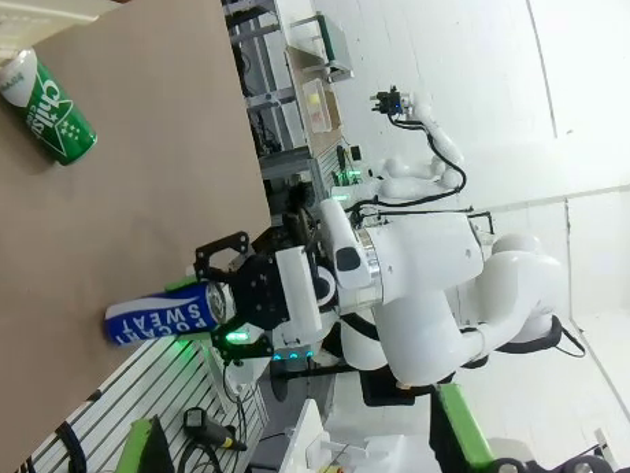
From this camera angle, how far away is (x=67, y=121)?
48.3 cm

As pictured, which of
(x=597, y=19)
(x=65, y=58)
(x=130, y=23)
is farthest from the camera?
(x=597, y=19)

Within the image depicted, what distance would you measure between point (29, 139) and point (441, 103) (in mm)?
3525

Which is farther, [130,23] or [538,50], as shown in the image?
[538,50]

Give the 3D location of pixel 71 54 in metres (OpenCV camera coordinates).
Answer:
(-0.326, -0.254, 0.592)

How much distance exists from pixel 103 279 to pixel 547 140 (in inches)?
146.39

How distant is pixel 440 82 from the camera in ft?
11.78

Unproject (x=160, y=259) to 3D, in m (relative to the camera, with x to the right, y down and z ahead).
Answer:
(-0.260, 0.038, 0.813)

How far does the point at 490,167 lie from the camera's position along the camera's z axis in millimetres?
3724

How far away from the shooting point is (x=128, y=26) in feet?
2.55

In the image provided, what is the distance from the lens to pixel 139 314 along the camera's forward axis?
1.790 feet

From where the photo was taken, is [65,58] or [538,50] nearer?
[65,58]

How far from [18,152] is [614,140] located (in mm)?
4107

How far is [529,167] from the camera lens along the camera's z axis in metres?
3.67

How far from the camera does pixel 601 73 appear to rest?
10.894 feet

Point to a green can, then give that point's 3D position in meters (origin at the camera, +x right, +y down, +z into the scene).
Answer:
(45,110), at (-0.277, -0.135, 0.455)

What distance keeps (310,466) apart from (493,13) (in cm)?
339.1

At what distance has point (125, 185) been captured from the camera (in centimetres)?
71.9
